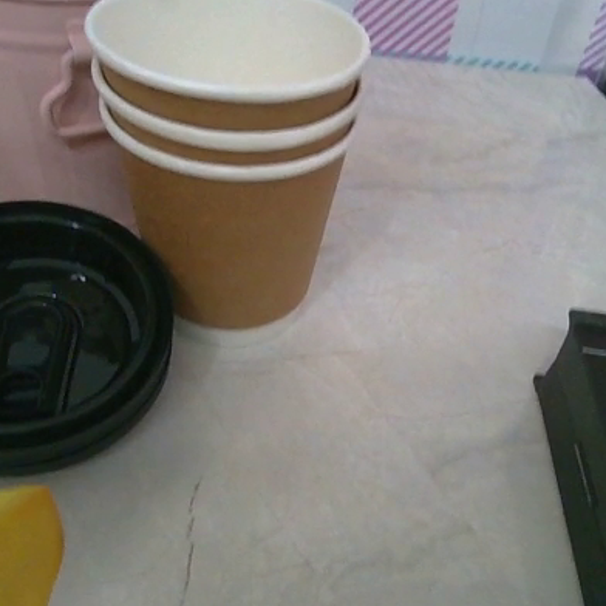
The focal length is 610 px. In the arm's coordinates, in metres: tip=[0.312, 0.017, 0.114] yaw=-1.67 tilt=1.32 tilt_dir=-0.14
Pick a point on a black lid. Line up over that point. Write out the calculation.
Black lid: pixel (20, 316)
Going straight down, the gripper lands: below the picture
Error right in the picture ≈ -0.107 m
Error up in the picture ≈ 0.102 m
Picture right, in the arm's axes = (cos(yaw), sin(yaw)) = (cos(-1.67), sin(-1.67)) = (-0.099, -0.995)
Picture up, in the arm's axes = (-sin(yaw), cos(yaw)) = (0.995, -0.099)
Move = error right × picture right + error up × picture up = -0.107 × (-0.099, -0.995) + 0.102 × (0.995, -0.099) = (0.112, 0.096) m
New position = tip + move = (0.312, 0.017) + (0.112, 0.096) = (0.424, 0.113) m
Distance to move = √(0.112² + 0.096²) = 0.148 m
Lined up before the move (within 0.02 m)? 0.148 ≥ 0.02, so no
